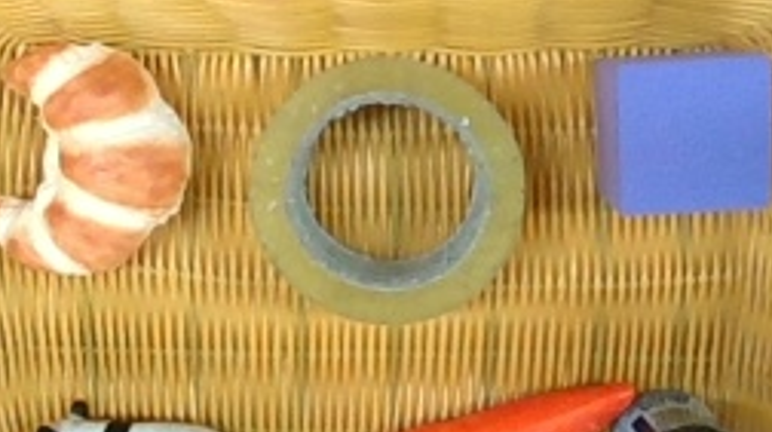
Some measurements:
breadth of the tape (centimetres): 11.0
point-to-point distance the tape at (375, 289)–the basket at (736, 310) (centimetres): 16.6
